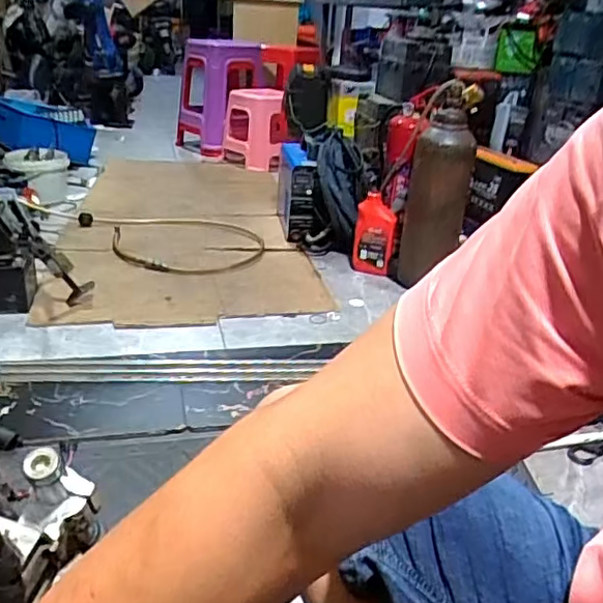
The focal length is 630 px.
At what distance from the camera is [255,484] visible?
0.29 m

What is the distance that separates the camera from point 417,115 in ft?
6.33

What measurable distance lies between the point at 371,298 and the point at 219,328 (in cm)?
42.4

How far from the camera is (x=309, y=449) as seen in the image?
11.34 inches

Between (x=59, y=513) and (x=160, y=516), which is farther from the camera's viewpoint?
(x=59, y=513)

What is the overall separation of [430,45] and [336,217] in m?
0.85

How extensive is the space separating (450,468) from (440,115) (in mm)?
1497

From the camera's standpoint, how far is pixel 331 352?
4.548 ft

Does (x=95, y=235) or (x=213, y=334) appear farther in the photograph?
(x=95, y=235)

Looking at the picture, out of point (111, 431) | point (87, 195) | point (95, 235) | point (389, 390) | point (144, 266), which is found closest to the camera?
point (389, 390)

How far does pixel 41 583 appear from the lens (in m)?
0.40

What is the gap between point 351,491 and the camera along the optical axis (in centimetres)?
28.4

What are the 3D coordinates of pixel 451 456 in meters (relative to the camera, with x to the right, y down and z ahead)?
(0.064, 0.066, 0.269)

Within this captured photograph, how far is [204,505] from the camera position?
0.29m

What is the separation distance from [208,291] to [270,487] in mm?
1311

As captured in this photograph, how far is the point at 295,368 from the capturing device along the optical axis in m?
1.29

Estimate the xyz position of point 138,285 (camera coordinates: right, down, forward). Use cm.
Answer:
(-41.1, -4.0, 158.5)

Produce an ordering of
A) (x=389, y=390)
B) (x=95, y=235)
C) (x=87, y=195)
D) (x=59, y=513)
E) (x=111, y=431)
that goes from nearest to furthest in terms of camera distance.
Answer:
(x=389, y=390) → (x=59, y=513) → (x=111, y=431) → (x=95, y=235) → (x=87, y=195)

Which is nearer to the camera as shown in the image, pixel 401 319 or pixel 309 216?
pixel 401 319

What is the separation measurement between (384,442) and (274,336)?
1130mm

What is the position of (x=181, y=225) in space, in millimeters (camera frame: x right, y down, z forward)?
(-387, -247, 2035)

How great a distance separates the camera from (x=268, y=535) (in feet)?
0.97

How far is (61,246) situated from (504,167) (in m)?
1.27
